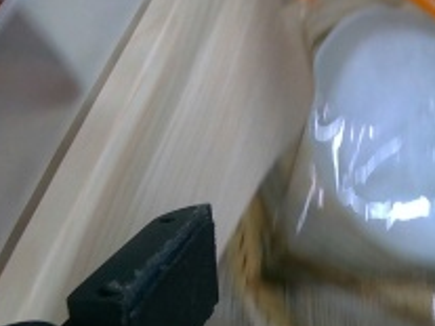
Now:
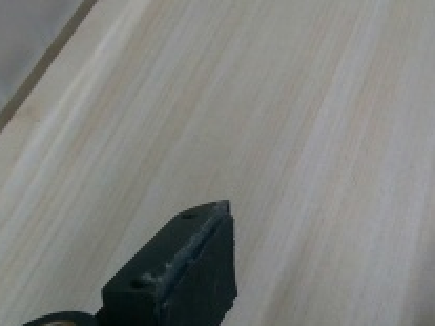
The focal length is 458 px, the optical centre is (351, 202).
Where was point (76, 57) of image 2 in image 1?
[10, 296]
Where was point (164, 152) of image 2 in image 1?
out of view
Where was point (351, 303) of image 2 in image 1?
out of view
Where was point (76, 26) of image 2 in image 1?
[10, 249]
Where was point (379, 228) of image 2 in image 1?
out of view
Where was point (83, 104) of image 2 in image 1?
out of view
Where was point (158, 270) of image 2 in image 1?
on the gripper
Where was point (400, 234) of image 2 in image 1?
out of view
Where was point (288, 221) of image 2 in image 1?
out of view
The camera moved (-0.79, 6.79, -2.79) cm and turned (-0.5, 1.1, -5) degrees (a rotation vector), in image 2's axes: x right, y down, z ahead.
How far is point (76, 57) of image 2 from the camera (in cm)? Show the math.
In image 1: (10, 296)
Lens distortion: small
With the camera's turn undone = (10, 296) rotated by (0.5, -1.1, 5) degrees = (-10, 262)
Disparity in y = 262 - 57 = 205 px
Pixels from centre = 262 - 202 = 60 px
Depth = (focal length · move down - pixels from centre · move ahead) / disparity = (458 · 6.79 - 60 · (-2.79)) / 205 = (3109.82 - (-167.4)) / 205 = 3277.22 / 205 = 16.0 cm
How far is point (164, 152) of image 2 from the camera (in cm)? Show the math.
In image 1: out of view, so can't triangulate
Depth ≈ 14.4 cm
